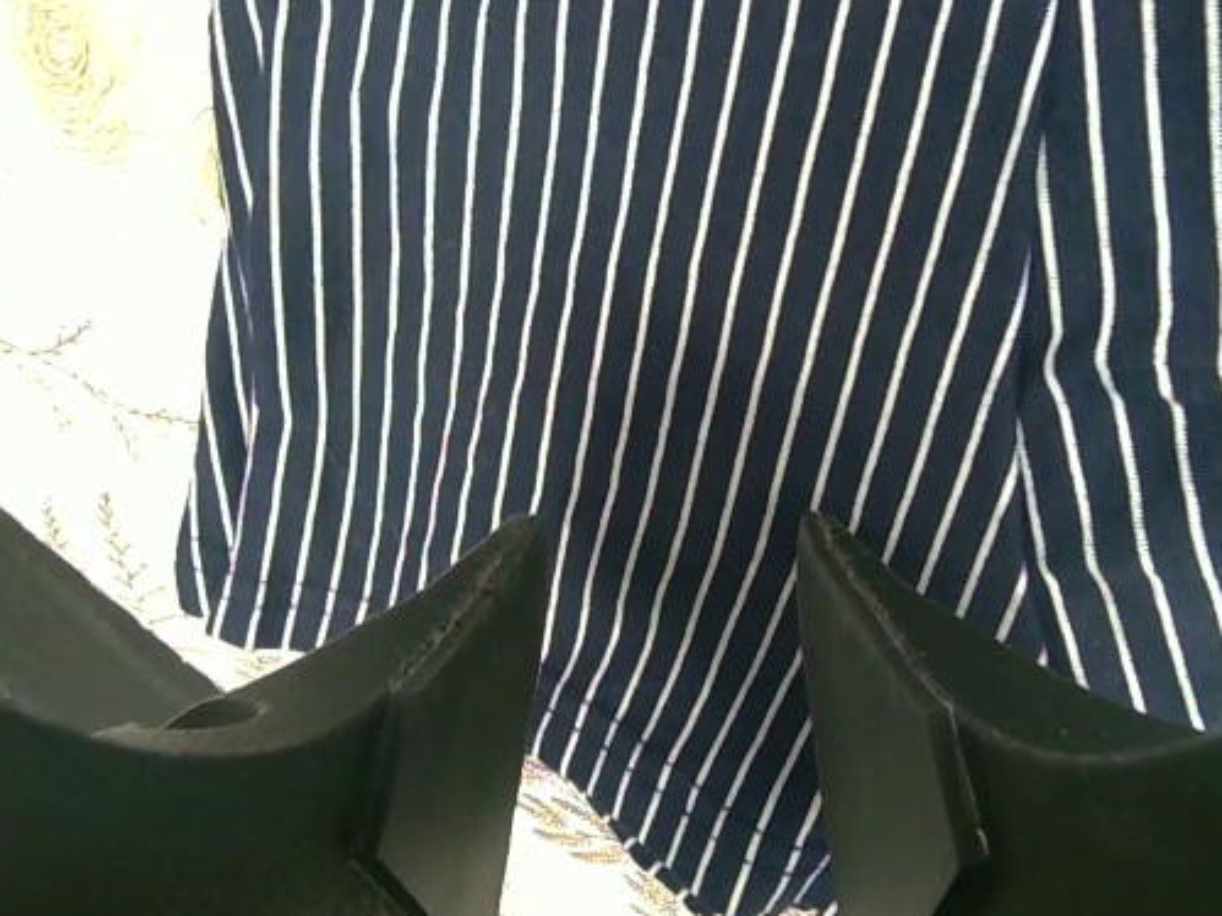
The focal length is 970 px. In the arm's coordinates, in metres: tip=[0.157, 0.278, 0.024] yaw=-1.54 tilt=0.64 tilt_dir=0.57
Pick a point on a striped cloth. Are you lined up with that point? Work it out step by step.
Striped cloth: at (963, 184)
Spot straight below the gripper: (688, 518)
Offset right in the image ≈ 0.039 m
Offset up in the image ≈ 0.055 m
Image right, in the arm's axes = (cos(yaw), sin(yaw)) = (cos(-1.54), sin(-1.54)) = (0.031, -1.000)
Image up, in the arm's axes = (-sin(yaw), cos(yaw)) = (1.000, 0.031)
Move = offset right · image right + offset up · image up = 0.039 · (0.031, -1.000) + 0.055 · (1.000, 0.031) = (0.056, -0.037) m
Target = tip + move = (0.157, 0.278) + (0.056, -0.037) = (0.213, 0.241) m
Distance to move = √(0.056² + (-0.037)²) = 0.067 m
Lined up (within 0.02 m)? 0.067 ≥ 0.02, so no
